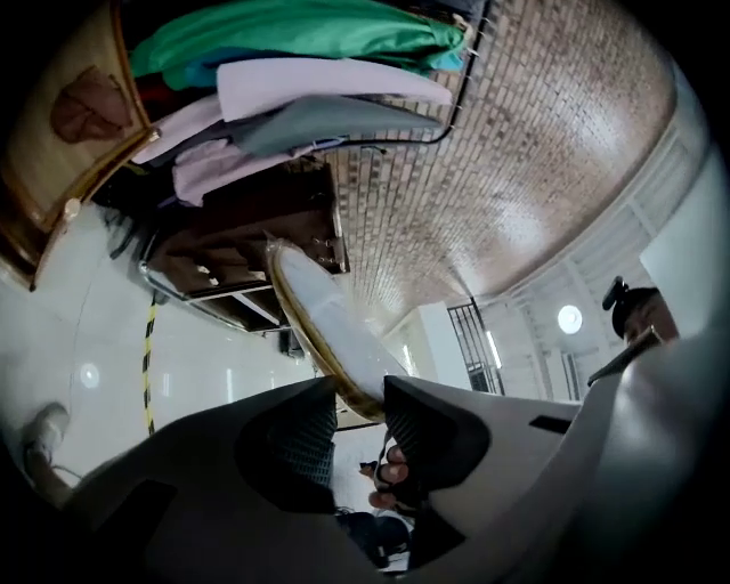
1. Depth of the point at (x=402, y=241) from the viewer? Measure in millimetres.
It's 1440 mm away.
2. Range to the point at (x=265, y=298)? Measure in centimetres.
About 111.8 cm.
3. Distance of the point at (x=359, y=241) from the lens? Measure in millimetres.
It's about 1347 mm away.
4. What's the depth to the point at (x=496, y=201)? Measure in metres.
1.108 m from the camera.
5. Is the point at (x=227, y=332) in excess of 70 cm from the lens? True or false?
True.
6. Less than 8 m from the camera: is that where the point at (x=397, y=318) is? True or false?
True.
